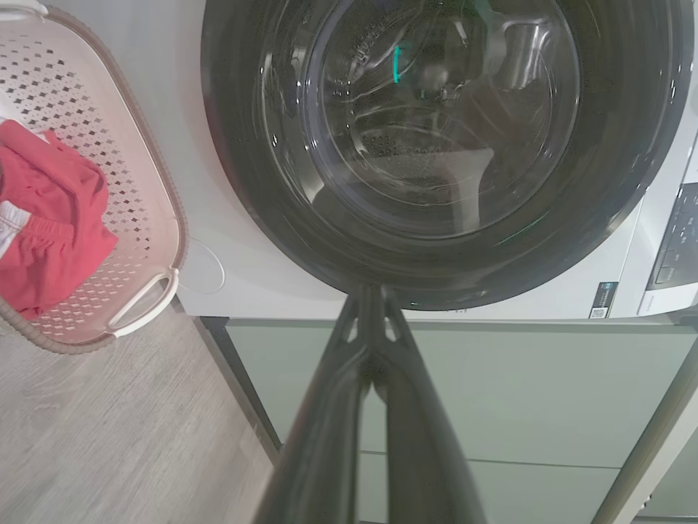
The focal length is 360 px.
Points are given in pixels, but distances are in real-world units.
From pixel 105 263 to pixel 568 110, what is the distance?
58.9 centimetres

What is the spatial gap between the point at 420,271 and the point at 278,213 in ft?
0.664

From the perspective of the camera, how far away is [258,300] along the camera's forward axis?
2.028ft

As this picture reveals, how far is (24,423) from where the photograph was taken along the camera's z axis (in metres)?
0.438

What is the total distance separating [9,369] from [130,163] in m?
0.283

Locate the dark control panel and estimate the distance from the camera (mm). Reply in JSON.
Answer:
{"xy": [695, 233], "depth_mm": 408}

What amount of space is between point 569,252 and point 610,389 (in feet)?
1.148

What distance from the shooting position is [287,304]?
1.997 feet

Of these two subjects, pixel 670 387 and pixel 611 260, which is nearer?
pixel 611 260

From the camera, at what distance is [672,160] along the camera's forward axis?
36.6 cm

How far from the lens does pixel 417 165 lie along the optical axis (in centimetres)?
46.0

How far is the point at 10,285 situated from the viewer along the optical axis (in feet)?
1.122

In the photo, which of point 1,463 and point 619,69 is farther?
point 1,463

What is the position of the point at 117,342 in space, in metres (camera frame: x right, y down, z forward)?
(-0.362, 0.126, 0.578)

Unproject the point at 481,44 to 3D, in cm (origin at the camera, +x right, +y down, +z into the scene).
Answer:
(14.3, -23.5, 37.5)

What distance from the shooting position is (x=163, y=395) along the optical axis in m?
0.663

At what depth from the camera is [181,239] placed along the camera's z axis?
503 millimetres
